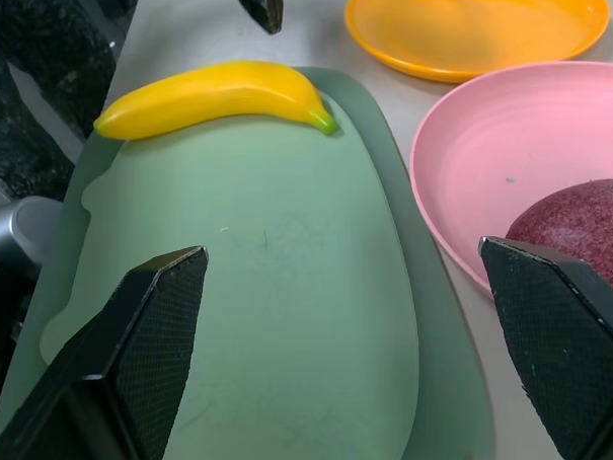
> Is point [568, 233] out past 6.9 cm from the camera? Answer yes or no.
yes
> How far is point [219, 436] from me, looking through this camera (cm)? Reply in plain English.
Around 16.3 cm.
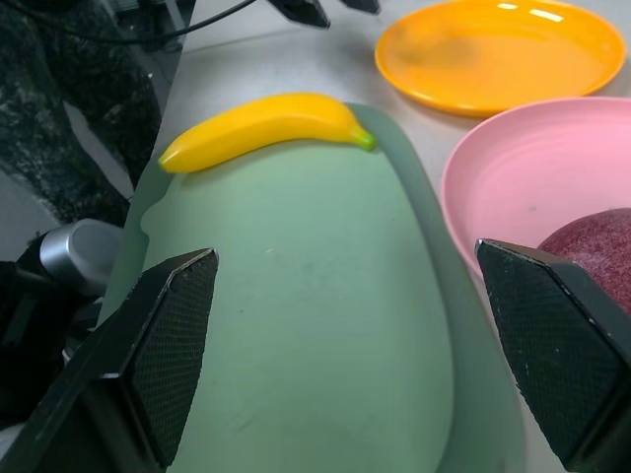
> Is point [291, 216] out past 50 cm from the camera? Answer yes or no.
no
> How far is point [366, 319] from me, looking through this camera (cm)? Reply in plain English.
Around 20.5 cm.
